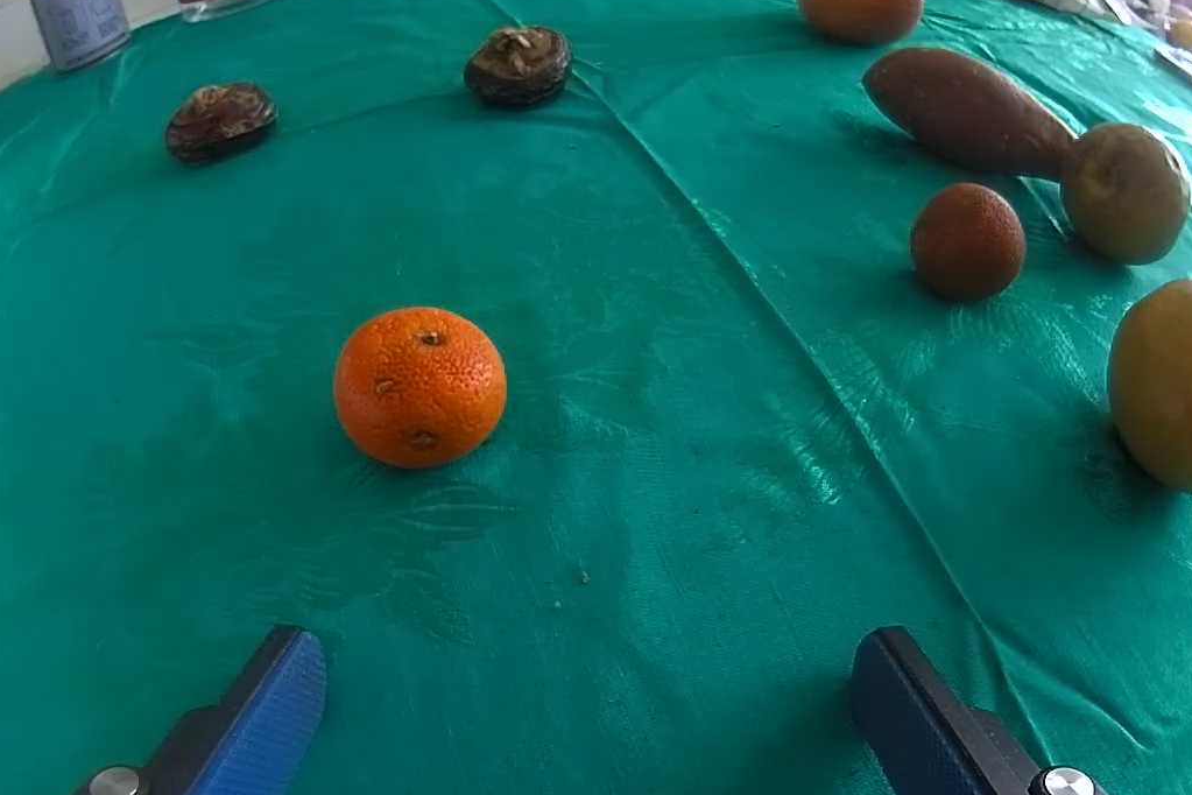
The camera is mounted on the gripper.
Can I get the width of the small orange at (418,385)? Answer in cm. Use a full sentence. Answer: The real-world width of the small orange at (418,385) is close to 3.3 cm.
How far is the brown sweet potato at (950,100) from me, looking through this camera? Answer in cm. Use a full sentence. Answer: From the viewpoint of this photo, the brown sweet potato at (950,100) is 20.6 cm away.
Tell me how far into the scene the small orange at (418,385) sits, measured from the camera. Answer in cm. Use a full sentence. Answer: The small orange at (418,385) lies at roughly 12.8 cm from the camera.
